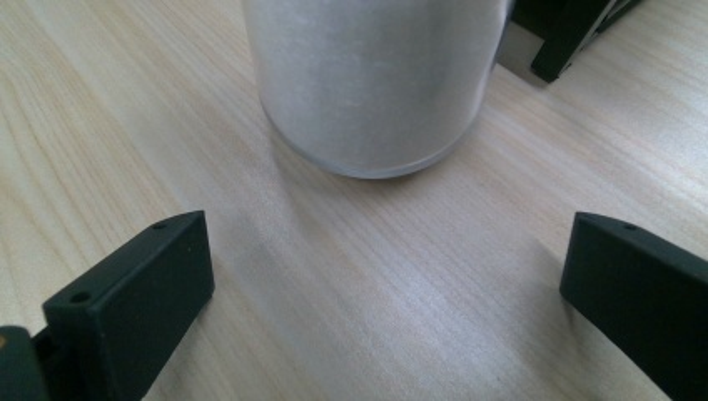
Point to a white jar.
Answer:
(376, 79)

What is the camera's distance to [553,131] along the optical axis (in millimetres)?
152

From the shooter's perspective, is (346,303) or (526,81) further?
(526,81)

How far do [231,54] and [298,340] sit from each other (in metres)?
0.130

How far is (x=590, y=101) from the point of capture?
16.0 cm

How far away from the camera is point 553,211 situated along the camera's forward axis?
0.135 meters

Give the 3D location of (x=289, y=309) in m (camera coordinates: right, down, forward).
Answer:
(-0.021, 0.035, 0.117)

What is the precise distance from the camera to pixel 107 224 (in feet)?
0.420

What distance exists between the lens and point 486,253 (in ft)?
0.416

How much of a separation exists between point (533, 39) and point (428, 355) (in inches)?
6.22

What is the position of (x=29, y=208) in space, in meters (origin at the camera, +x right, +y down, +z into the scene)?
(-0.117, 0.003, 0.130)

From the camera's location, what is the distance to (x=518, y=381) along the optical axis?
0.358 feet

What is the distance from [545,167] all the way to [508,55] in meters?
0.063

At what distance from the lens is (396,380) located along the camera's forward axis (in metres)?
0.108

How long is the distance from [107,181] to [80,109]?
41 mm

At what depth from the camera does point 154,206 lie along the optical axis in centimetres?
13.2

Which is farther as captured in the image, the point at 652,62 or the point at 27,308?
the point at 652,62
